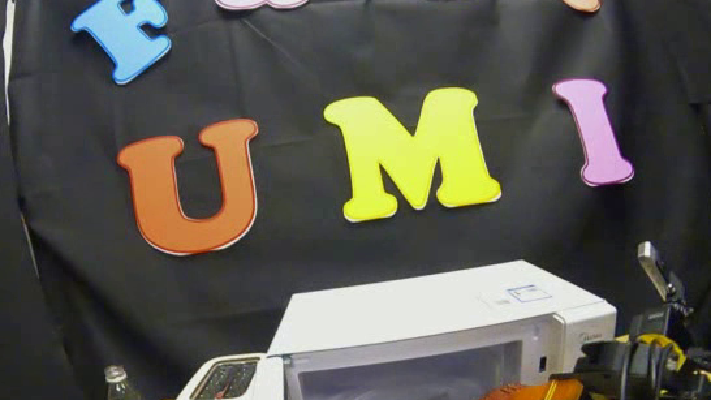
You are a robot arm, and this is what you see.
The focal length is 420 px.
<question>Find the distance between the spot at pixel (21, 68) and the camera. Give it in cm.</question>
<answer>Its depth is about 70.7cm.</answer>
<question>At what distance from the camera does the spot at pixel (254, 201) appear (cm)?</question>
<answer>Looks like 80.9cm.</answer>
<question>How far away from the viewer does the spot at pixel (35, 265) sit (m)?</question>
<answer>Estimated at 0.692m.</answer>
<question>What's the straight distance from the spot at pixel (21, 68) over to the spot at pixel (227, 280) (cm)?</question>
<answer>I get 77.3cm.</answer>
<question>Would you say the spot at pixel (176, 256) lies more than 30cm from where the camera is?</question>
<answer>Yep.</answer>
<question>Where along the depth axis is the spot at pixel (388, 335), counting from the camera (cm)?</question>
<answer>The spot at pixel (388, 335) sits about 40.9cm away.</answer>
